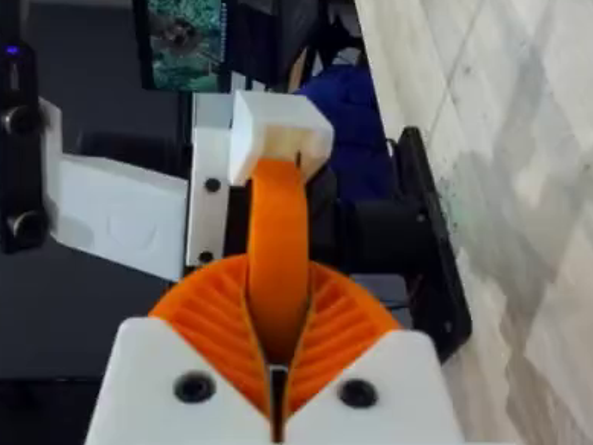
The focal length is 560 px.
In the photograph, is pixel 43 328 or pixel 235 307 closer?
pixel 235 307

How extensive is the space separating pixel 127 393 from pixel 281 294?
2.38 inches

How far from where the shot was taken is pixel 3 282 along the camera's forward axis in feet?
4.415

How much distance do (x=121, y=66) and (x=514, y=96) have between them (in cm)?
213.8

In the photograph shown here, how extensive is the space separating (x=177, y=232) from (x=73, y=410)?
1044 millimetres

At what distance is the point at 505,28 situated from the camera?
368mm

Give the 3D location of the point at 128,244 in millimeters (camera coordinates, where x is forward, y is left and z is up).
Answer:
(313, 96, -13)

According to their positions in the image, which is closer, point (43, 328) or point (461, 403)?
point (461, 403)

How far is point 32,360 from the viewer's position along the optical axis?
125.9 centimetres

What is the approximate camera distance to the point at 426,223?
43.1 cm

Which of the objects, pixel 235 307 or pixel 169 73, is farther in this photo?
pixel 169 73

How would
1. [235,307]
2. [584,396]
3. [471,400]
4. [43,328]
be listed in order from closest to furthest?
[235,307] → [584,396] → [471,400] → [43,328]

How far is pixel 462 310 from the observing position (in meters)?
0.394

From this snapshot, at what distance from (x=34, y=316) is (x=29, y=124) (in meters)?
1.162

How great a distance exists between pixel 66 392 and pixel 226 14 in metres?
1.413

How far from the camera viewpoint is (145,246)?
1.016 ft

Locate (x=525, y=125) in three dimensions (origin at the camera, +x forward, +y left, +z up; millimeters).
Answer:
(341, -135, 58)

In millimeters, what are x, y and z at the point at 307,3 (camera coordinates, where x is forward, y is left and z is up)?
(1026, -18, 399)

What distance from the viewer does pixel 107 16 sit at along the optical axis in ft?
7.760

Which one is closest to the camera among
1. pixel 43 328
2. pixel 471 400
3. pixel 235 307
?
pixel 235 307

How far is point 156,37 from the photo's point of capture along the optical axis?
2086mm

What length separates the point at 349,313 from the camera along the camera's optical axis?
0.562 ft

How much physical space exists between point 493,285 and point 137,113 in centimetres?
197.4
